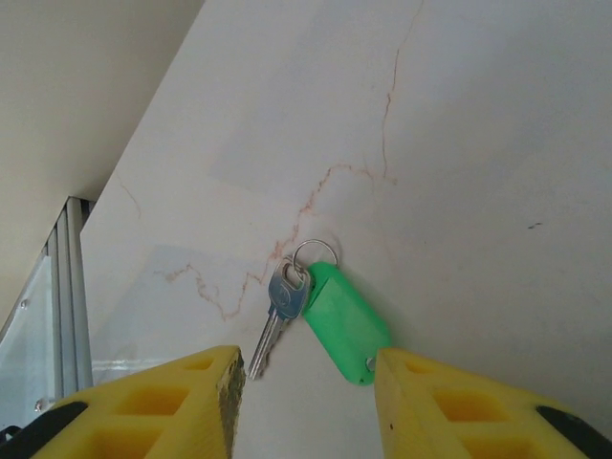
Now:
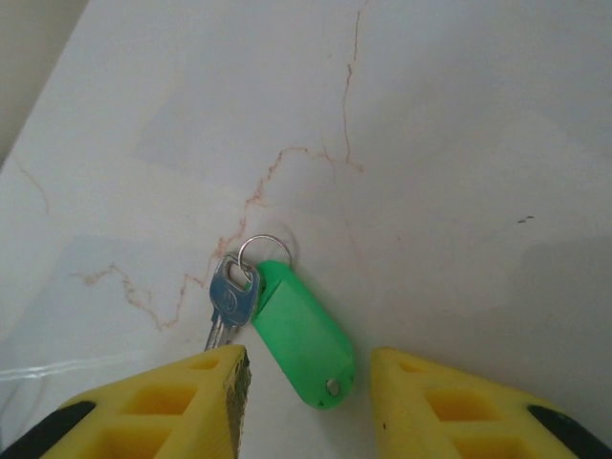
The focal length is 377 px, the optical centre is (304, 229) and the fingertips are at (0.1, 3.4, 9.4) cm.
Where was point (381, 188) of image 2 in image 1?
[411, 199]
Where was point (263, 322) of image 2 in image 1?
[313, 315]
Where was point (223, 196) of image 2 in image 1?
[281, 206]
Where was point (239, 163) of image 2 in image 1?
[295, 179]
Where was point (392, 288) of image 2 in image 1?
[419, 284]
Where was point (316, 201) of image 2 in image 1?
[357, 210]
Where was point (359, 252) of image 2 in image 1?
[392, 254]
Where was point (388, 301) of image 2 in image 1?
[416, 296]
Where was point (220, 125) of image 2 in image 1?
[280, 147]
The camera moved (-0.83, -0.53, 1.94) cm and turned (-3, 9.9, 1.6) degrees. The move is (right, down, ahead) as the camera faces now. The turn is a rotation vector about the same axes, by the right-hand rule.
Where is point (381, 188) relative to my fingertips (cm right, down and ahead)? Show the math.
In image 1: (411, 199)
Lens distortion: small
Without the rotation = (411, 199) rotated by (3, -9.9, -1.6) degrees = (343, 178)
Disparity in x = 343 - 381 = -38 px
Pixels from centre = 343 - 304 = 39 px
Depth = (focal length * move right - pixels from centre * move ahead) / disparity = (377 * (-0.83) - 39 * 1.94) / (-38) = (-312.91 - 75.66) / (-38) = -388.57 / (-38) = 10.2 cm
Right of the camera = (x - centre x) * depth / focal length = (381 - 304) * 10.2 / 377 = 2.1 cm
Down from the camera = (y - centre y) * depth / focal length = (188 - 229) * 10.2 / 377 = -1.1 cm
From the fingertips = (right, down, depth) - fingertips = (2.1, -1.1, 10.2) - (0.1, 3.4, 9.4) = (2.0, -4.5, 0.8) cm
If I closed now, would that point be between the fingertips? no
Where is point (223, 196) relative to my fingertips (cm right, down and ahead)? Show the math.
In image 1: (281, 206)
Lens distortion: small
Without the rotation = (281, 206) rotated by (3, -9.9, -1.6) degrees = (213, 187)
Disparity in x = 213 - 223 = -10 px
Pixels from centre = 213 - 304 = -91 px
Depth = (focal length * move right - pixels from centre * move ahead) / disparity = (377 * (-0.83) - (-91) * 1.94) / (-10) = (-312.91 - (-176.54)) / (-10) = -136.37 / (-10) = 13.6 cm
Right of the camera = (x - centre x) * depth / focal length = (223 - 304) * 13.6 / 377 = -2.9 cm
Down from the camera = (y - centre y) * depth / focal length = (196 - 229) * 13.6 / 377 = -1.2 cm
From the fingertips = (right, down, depth) - fingertips = (-2.9, -1.2, 13.6) - (0.1, 3.4, 9.4) = (-3.0, -4.6, 4.2) cm
If I closed now, would that point be between the fingertips? no
